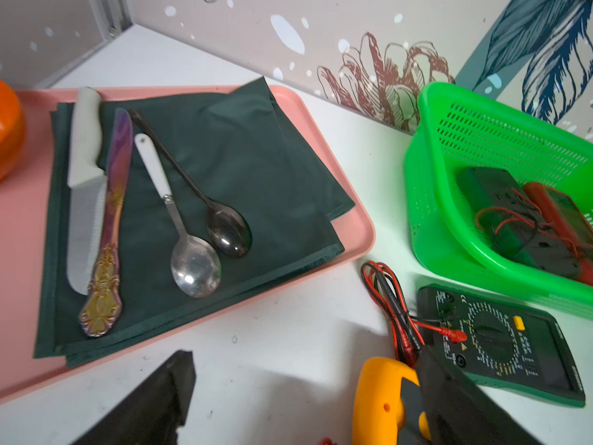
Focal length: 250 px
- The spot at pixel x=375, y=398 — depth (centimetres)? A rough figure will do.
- 18 centimetres.
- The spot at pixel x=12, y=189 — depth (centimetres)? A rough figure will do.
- 22 centimetres.
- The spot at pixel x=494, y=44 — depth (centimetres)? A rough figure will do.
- 36 centimetres.
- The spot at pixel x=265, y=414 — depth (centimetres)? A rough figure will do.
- 19 centimetres.
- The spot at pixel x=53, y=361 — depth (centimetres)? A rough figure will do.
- 18 centimetres.
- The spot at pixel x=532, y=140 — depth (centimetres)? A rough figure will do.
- 35 centimetres.
